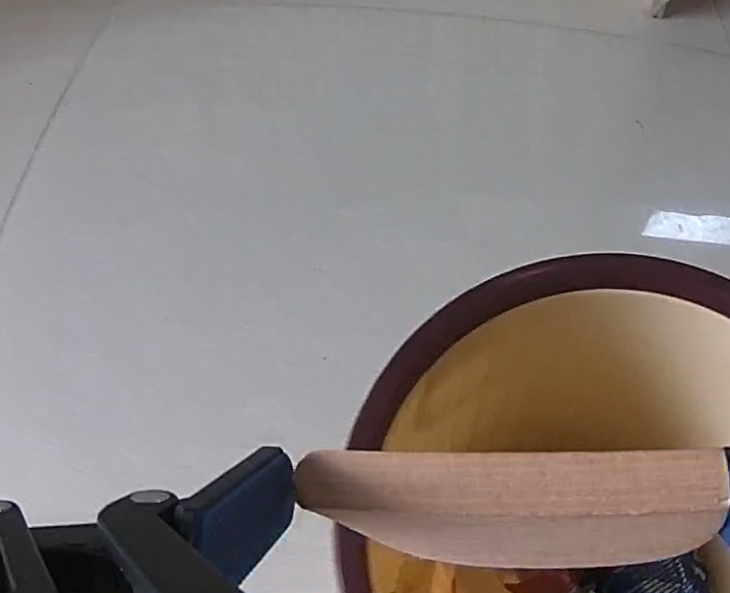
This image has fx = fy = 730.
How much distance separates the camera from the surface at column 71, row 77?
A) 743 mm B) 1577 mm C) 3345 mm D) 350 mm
A
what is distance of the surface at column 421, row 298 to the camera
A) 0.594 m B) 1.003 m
A
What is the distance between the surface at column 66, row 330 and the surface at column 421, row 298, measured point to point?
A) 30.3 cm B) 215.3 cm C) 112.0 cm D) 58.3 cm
A
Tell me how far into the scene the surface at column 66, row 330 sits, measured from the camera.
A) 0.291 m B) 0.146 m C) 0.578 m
C
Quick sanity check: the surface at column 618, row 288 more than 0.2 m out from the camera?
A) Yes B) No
A
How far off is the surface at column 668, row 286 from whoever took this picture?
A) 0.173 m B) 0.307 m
B
